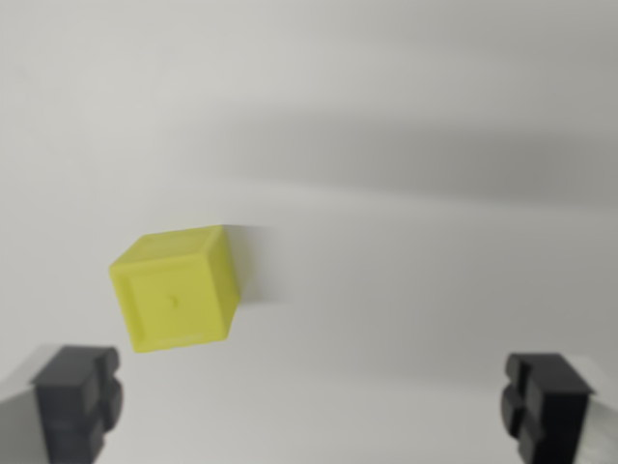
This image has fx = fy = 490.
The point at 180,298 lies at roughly 27.7 cm from the camera.
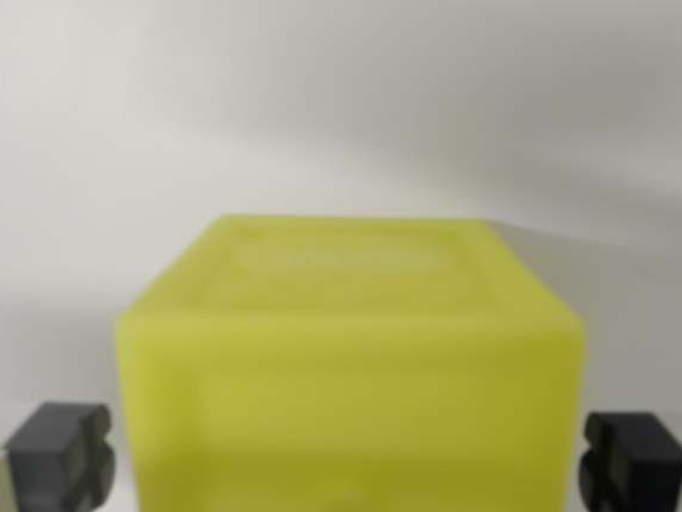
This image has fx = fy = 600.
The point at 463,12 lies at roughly 10.9 cm from the camera.
